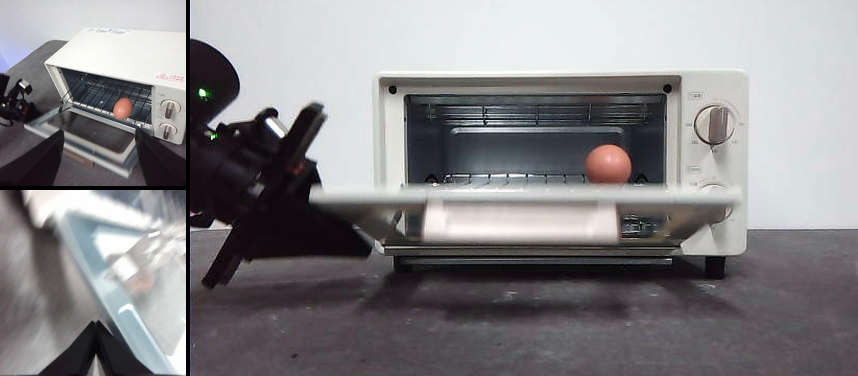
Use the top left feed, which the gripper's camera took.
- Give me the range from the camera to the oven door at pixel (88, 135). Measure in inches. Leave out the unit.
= 20.1
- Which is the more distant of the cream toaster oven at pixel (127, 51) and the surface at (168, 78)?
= cream toaster oven at pixel (127, 51)
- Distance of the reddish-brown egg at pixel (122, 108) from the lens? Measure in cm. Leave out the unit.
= 42.5
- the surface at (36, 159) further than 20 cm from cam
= no
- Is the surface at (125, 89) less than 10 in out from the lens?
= no
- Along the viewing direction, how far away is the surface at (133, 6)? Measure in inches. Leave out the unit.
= 26.5
